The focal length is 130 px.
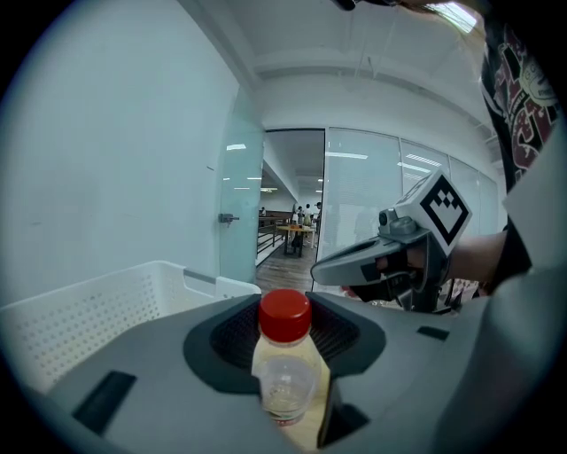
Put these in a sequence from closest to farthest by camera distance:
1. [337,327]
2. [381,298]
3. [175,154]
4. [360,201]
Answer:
1. [337,327]
2. [381,298]
3. [175,154]
4. [360,201]

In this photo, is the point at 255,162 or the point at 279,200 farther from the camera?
the point at 279,200

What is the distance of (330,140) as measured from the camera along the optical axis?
1588 millimetres

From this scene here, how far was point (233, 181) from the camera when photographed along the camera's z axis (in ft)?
3.983

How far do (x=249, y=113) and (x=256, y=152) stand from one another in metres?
0.477

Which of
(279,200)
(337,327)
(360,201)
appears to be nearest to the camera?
(337,327)

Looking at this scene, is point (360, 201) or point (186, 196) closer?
point (186, 196)

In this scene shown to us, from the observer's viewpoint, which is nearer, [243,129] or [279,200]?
[243,129]

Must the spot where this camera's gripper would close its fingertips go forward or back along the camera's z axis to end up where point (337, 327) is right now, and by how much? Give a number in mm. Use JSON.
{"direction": "back", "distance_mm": 47}

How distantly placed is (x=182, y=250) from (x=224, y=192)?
0.586 meters

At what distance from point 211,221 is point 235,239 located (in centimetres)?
34.8

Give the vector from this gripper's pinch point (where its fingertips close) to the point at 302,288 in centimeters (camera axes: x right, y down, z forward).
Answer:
(30.5, 88.2, 182.2)

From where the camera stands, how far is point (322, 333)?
2.93 inches

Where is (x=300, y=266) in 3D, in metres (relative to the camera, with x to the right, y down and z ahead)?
(0.403, 0.840, 2.804)

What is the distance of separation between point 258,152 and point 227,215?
3.587 feet

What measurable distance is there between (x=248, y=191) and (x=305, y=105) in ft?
5.121

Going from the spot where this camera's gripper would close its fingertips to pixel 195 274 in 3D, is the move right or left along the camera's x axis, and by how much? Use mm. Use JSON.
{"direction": "left", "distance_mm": 177}

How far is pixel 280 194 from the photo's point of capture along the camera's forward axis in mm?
3912

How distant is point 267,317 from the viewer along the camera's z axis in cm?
7.6

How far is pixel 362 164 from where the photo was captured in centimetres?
155.6

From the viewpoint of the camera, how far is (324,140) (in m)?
1.608

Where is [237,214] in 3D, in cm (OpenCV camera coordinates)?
(-46.4, -14.1, 136.5)

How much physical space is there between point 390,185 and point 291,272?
2.170 meters

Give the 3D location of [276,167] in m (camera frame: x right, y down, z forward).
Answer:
(-0.119, -1.386, 2.911)

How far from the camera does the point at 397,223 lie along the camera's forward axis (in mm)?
135

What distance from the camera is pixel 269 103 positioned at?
63.64 inches

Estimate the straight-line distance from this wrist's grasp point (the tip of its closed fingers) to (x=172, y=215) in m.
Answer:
0.901
